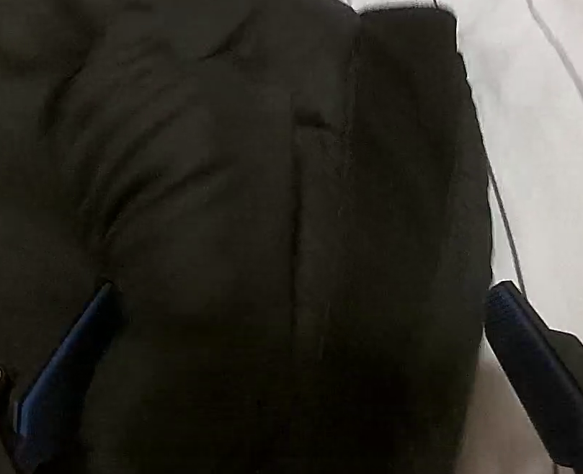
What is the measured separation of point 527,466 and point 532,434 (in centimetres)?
1.2

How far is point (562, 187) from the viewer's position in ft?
0.52

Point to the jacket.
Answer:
(158, 160)

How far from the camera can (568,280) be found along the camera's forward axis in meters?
0.14

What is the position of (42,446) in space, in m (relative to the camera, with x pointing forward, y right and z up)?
(0.064, -0.044, -0.040)

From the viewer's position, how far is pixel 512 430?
13.0 centimetres

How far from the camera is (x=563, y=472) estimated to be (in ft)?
0.38

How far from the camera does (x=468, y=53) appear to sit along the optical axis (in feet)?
0.67

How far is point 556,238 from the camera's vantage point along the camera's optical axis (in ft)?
0.50

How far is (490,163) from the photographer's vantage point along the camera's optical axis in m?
0.17

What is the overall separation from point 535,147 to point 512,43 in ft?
0.22

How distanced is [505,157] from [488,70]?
5.3 centimetres

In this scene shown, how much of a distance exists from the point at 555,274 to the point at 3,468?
0.563 ft

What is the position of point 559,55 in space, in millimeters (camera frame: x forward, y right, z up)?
(180, 137, 86)

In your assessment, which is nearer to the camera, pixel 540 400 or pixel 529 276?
pixel 540 400

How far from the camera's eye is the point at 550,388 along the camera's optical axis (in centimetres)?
7.4
